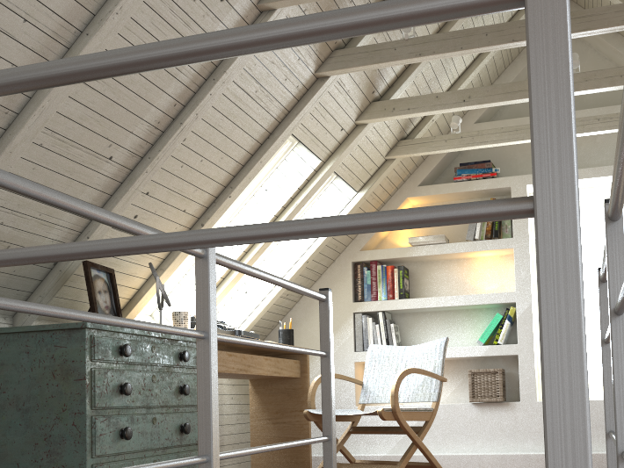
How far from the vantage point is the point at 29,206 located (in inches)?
107

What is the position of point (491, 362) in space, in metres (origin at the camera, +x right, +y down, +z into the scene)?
(1.14, 0.81, 4.80)

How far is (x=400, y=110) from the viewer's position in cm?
391

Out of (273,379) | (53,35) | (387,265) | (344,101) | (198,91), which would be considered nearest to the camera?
(53,35)

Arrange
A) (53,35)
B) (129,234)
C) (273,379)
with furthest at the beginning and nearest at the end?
(273,379)
(129,234)
(53,35)

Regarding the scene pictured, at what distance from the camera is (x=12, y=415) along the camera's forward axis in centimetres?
257

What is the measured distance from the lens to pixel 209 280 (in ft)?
5.23

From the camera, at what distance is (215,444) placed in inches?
60.4

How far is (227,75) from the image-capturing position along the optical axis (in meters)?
2.94

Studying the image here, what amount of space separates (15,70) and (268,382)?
12.9 feet

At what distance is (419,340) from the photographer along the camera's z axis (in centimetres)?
499

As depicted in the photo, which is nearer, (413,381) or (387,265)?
(413,381)

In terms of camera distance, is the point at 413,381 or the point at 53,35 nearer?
the point at 53,35

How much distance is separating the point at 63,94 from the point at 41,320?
3.70 feet

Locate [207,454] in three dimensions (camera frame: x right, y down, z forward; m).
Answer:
(-0.21, 0.44, 1.52)

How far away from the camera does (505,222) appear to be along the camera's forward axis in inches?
188

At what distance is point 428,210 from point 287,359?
379cm

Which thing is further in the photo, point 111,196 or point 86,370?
point 111,196

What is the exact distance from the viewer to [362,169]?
4.42m

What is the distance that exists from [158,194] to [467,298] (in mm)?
2266

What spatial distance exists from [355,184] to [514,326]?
137cm

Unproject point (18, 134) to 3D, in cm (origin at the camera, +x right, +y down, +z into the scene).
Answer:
(-87, -29, 242)

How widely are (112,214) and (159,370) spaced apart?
5.65ft
